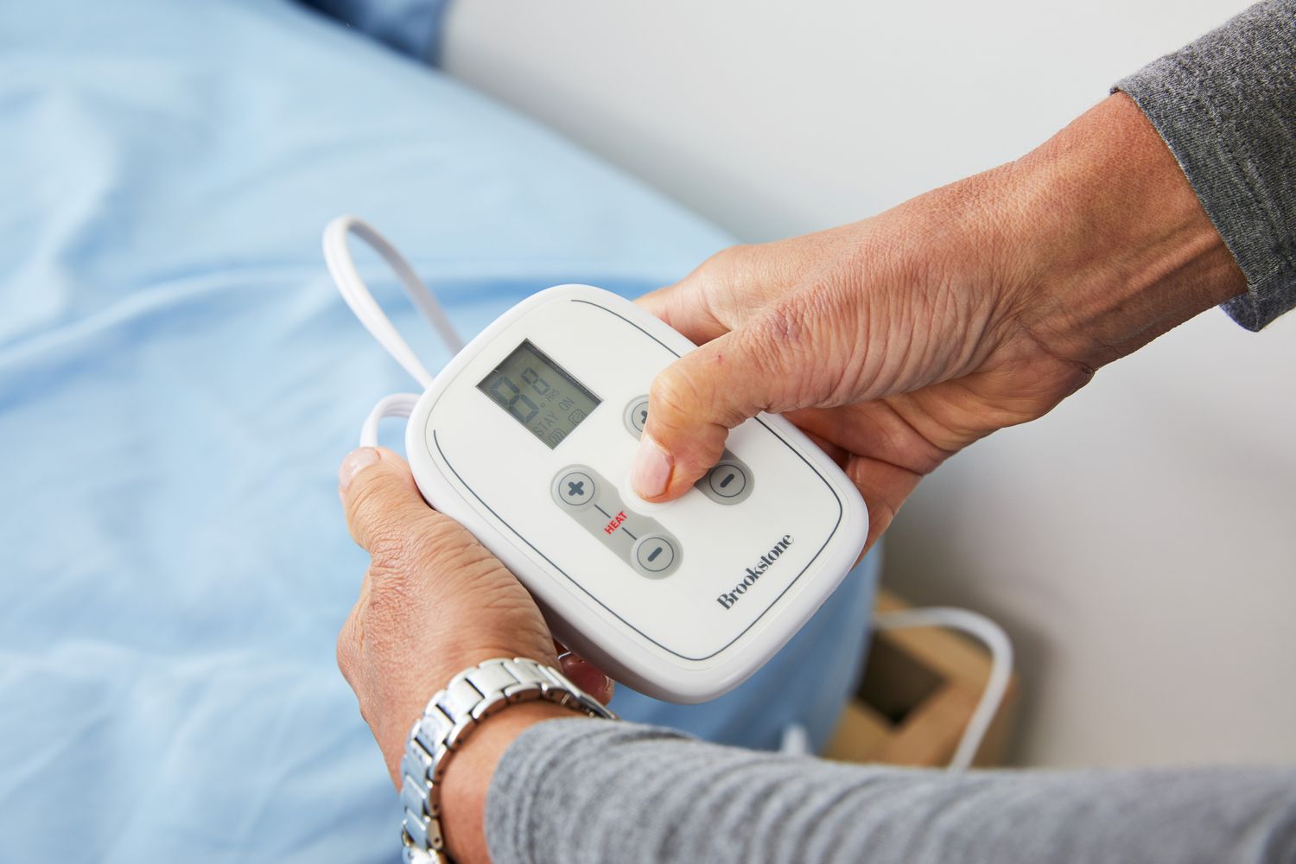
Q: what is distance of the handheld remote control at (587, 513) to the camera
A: The handheld remote control at (587, 513) sits about 14.3 inches away.
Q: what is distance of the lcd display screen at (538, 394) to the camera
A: The lcd display screen at (538, 394) sits about 14.9 inches away.
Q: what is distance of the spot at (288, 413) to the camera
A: The spot at (288, 413) sits about 17.2 inches away.
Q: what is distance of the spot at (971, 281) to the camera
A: The spot at (971, 281) sits about 14.6 inches away.
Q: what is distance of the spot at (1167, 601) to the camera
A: The spot at (1167, 601) sits about 20.2 inches away.
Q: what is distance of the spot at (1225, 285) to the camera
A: The spot at (1225, 285) sits about 14.7 inches away.
